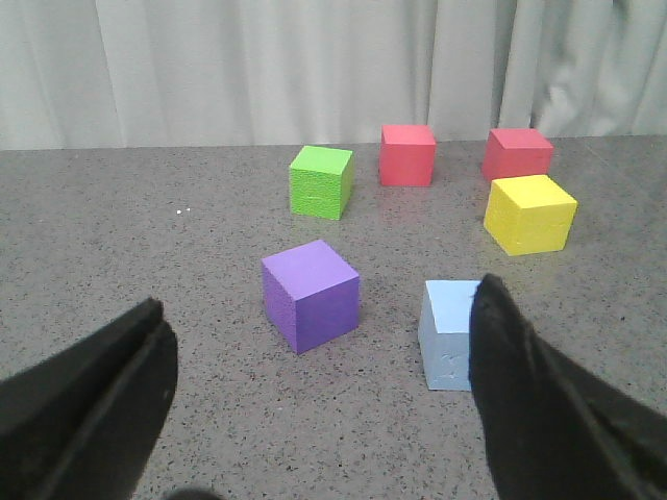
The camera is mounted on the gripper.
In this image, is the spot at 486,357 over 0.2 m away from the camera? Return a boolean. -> False
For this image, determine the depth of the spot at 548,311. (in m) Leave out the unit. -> 0.463
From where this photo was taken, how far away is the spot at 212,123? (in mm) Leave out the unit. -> 727
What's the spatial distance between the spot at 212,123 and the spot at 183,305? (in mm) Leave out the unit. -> 346
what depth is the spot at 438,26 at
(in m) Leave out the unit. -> 0.673
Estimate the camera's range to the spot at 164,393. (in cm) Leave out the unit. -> 10.1
